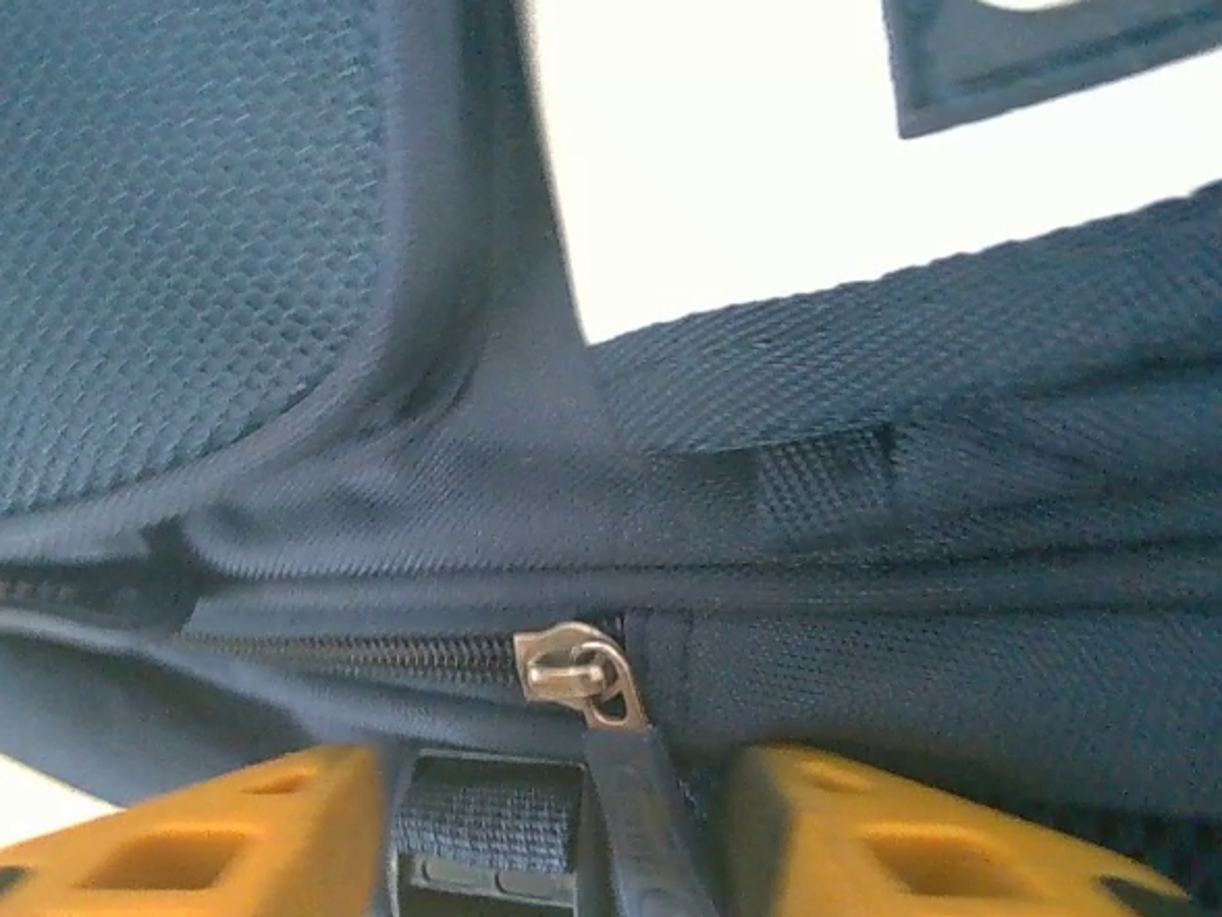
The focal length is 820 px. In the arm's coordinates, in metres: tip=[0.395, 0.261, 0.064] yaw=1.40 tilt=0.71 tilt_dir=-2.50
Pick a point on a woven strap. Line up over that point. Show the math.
Woven strap: at (497, 811)
Spot straight below the gripper: (558, 779)
Error right in the image ≈ -0.005 m
Error up in the image ≈ -0.003 m
Image right, in the arm's axes = (cos(yaw), sin(yaw)) = (cos(1.40), sin(1.40)) = (0.170, 0.985)
Image up, in the arm's axes = (-sin(yaw), cos(yaw)) = (-0.985, 0.170)
Move = error right × image right + error up × image up = -0.005 × (0.170, 0.985) + (-0.003) × (-0.985, 0.170) = (0.002, -0.005) m
Target = tip + move = (0.395, 0.261) + (0.002, -0.005) = (0.397, 0.256) m
Length of the move = √(0.002² + (-0.005)²) = 0.005 m
Already lined up (within 0.02 m)? 0.005 < 0.02, so yes
